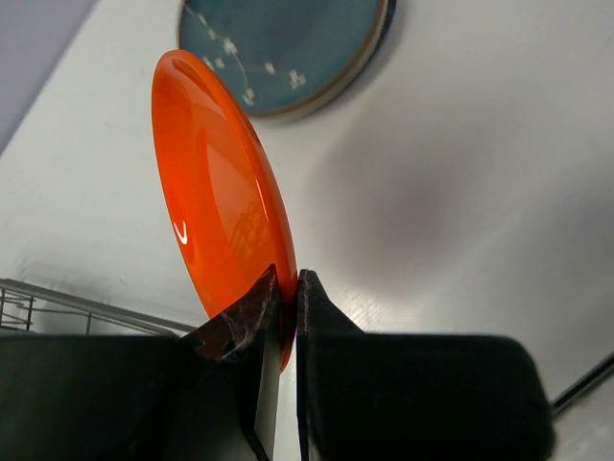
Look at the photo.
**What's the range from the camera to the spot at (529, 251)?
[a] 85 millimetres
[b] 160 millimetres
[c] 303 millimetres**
c

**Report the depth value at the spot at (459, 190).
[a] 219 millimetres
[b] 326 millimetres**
b

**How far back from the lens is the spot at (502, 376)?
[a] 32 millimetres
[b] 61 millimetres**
a

